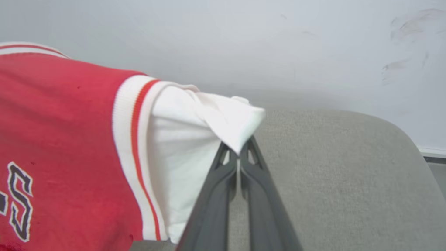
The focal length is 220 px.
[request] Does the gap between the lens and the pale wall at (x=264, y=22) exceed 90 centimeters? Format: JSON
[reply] {"answer": false}
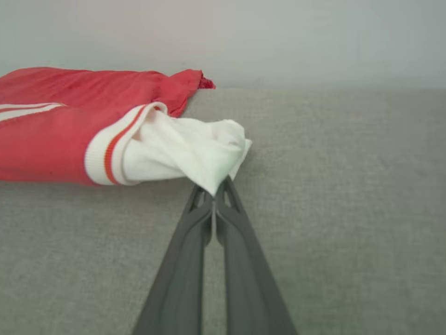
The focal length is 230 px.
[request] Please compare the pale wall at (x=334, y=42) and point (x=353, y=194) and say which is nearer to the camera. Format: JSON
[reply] {"answer": "point (x=353, y=194)"}
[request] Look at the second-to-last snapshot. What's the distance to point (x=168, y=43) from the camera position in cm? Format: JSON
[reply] {"answer_cm": 45.8}
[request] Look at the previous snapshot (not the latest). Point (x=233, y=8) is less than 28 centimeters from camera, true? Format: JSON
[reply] {"answer": false}
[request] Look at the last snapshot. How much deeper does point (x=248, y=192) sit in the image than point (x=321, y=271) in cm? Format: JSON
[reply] {"answer_cm": 3.3}
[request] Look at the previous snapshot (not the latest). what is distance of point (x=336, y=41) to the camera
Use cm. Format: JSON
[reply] {"answer_cm": 40.8}
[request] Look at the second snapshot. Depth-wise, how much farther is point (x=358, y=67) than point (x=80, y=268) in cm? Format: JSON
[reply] {"answer_cm": 23.5}
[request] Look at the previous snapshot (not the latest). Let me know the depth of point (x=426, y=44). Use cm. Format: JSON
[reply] {"answer_cm": 38.3}
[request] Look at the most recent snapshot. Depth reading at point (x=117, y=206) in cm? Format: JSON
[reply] {"answer_cm": 16.1}
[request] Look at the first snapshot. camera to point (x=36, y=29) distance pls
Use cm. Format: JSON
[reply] {"answer_cm": 46.7}
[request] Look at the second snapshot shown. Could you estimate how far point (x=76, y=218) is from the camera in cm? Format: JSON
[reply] {"answer_cm": 15.7}
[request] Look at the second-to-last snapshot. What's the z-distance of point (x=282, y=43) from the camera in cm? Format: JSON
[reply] {"answer_cm": 42.6}
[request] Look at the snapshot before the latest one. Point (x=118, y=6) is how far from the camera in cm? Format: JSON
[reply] {"answer_cm": 41.0}
